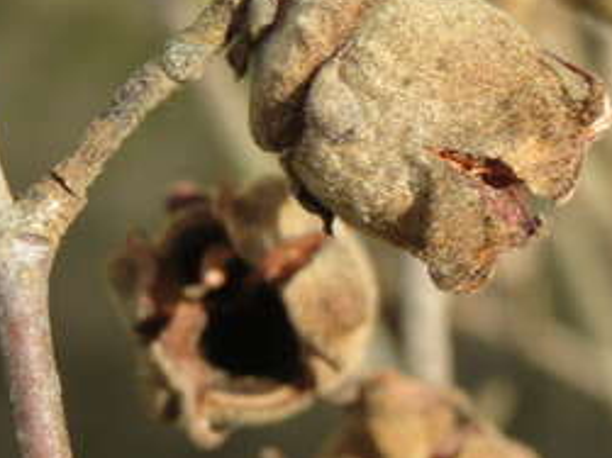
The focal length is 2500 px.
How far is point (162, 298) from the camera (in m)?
0.11
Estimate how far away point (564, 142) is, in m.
0.09
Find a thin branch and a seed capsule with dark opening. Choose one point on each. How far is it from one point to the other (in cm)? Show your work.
Thin branch: at (132, 113), depth ≈ 9.2 cm
Seed capsule with dark opening: at (242, 308), depth ≈ 10.8 cm
Gap across the image ≈ 0.8 cm
Depth gap = 10.8 - 9.2 = 1.6 cm
Distance = √(gap across the image² + depth gap²) = √(0.8² + 1.6²) = 1.8 cm
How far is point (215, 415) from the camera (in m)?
0.11
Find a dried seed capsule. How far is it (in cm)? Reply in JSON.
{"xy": [415, 113], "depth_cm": 9.0}
